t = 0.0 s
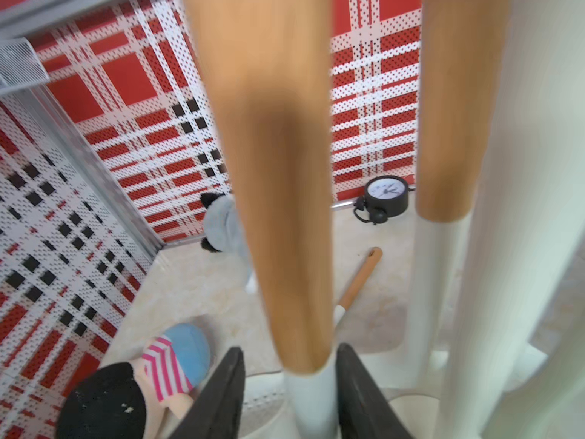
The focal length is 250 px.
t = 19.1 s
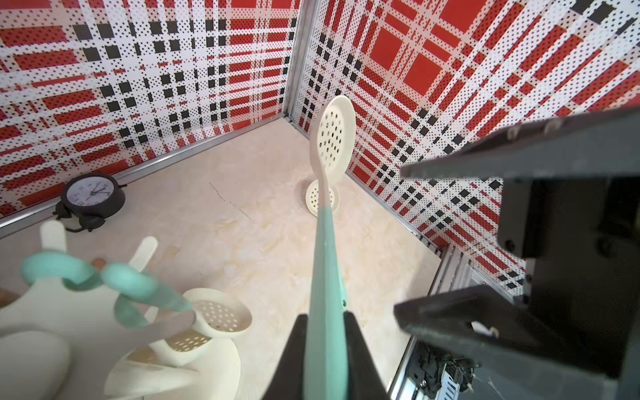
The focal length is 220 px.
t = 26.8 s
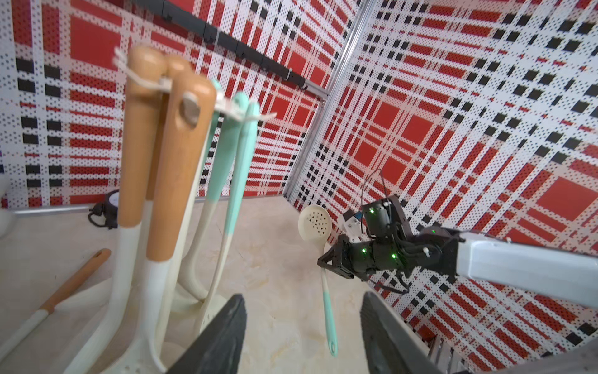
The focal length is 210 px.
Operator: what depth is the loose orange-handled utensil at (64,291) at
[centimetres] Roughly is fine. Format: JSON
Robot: {"estimate_cm": 35}
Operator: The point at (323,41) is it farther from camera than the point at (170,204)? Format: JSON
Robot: {"estimate": true}
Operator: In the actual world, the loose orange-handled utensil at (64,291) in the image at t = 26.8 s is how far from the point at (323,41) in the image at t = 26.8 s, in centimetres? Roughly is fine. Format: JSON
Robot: {"estimate_cm": 87}
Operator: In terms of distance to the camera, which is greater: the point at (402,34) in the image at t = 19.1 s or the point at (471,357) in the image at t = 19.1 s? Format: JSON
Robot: {"estimate": "point at (402,34) in the image at t = 19.1 s"}
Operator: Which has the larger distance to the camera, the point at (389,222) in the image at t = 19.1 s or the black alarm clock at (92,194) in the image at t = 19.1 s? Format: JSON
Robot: {"estimate": "point at (389,222) in the image at t = 19.1 s"}
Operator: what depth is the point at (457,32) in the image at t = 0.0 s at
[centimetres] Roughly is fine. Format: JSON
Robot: {"estimate_cm": 6}
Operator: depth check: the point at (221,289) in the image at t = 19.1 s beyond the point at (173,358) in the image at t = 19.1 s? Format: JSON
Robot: {"estimate": true}
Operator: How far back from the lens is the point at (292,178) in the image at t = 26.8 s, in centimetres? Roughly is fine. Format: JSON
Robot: {"estimate_cm": 99}
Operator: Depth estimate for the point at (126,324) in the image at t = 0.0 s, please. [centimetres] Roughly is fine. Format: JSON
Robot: {"estimate_cm": 49}
